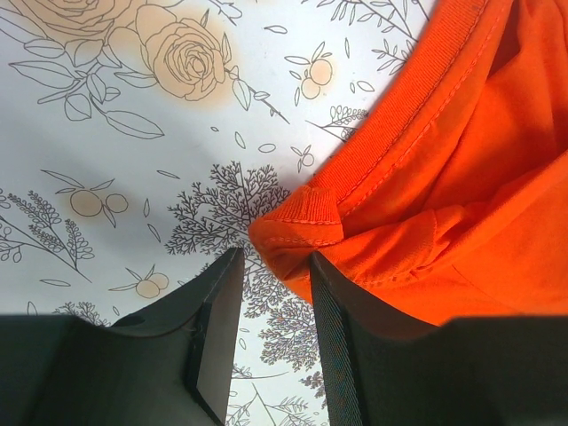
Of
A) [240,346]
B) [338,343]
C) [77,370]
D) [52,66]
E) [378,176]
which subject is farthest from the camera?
[240,346]

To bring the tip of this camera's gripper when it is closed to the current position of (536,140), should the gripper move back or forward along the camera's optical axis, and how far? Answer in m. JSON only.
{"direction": "forward", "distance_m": 0.023}

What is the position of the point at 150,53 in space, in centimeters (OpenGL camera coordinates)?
(-4.4, 5.6, -12.0)

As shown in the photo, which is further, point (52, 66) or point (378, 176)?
point (378, 176)

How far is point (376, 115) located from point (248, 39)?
6.4 cm

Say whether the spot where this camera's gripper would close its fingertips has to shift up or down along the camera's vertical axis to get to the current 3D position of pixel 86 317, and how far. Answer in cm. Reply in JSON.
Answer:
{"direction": "down", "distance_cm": 2.7}

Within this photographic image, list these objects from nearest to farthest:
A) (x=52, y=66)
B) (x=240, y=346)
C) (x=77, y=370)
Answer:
(x=77, y=370) < (x=52, y=66) < (x=240, y=346)

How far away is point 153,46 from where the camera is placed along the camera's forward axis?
0.391 ft

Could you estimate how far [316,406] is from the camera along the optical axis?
236 mm

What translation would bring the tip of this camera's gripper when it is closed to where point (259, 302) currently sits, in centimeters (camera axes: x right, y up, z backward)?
(-0.8, -2.7, -3.2)

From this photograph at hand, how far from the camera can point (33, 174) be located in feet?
0.41

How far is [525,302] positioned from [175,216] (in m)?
0.22

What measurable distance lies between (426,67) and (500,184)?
0.246ft

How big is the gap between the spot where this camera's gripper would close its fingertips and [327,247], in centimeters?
2.4

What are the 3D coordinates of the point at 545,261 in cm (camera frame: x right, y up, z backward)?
(16.4, -2.8, -21.1)

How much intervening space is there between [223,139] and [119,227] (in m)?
0.06

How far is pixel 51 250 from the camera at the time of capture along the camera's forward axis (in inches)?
5.44

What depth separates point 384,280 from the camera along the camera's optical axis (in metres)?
0.16

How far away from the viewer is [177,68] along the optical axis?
0.408 feet

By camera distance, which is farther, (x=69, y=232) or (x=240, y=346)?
(x=240, y=346)

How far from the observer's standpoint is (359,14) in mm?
135

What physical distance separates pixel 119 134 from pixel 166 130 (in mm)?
17

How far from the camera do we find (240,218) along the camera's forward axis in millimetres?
158

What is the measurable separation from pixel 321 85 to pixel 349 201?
5.3 centimetres

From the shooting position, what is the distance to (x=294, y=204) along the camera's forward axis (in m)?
0.15

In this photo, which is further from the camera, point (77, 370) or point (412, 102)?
point (412, 102)

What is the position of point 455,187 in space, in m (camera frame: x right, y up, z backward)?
(0.090, 0.014, -0.175)
